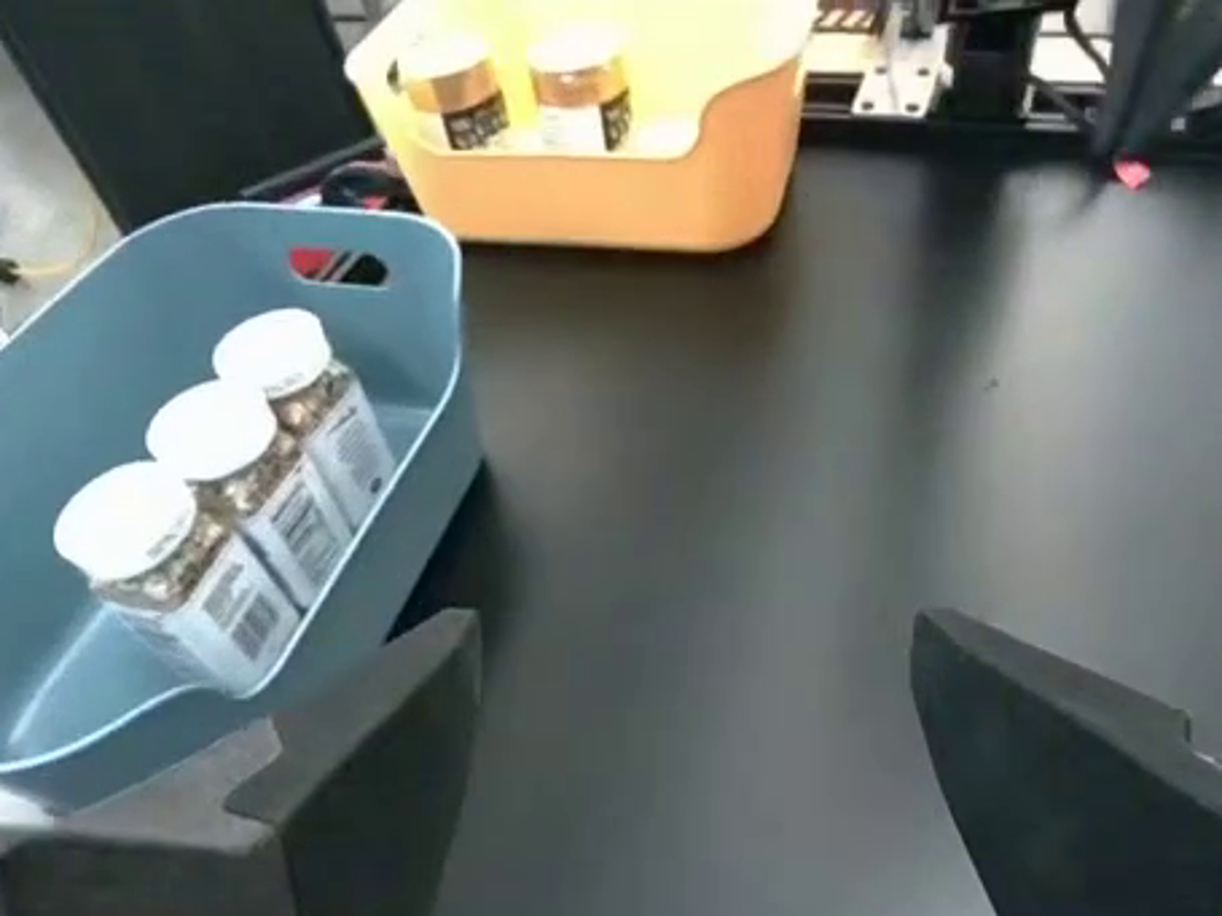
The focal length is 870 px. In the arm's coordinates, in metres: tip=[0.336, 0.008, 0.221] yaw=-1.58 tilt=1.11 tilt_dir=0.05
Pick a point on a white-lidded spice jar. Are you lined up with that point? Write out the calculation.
White-lidded spice jar: at (162, 554)
Spot straight below the gripper: below the image
Error right in the image: about -0.191 m
Error up in the image: about 0.136 m
Image right, in the arm's axes = (cos(yaw), sin(yaw)) = (cos(-1.58), sin(-1.58)) = (-0.009, -1.000)
Image up, in the arm's axes = (-sin(yaw), cos(yaw)) = (1.000, -0.009)
Move = error right * image right + error up * image up = -0.191 * (-0.009, -1.000) + 0.136 * (1.000, -0.009) = (0.138, 0.190) m
Target = tip + move = (0.336, 0.008) + (0.138, 0.190) = (0.474, 0.198) m
Length of the move = sqrt(0.138^2 + 0.190^2) = 0.235 m
Lined up (within 0.02 m)? 0.235 >= 0.02, so no
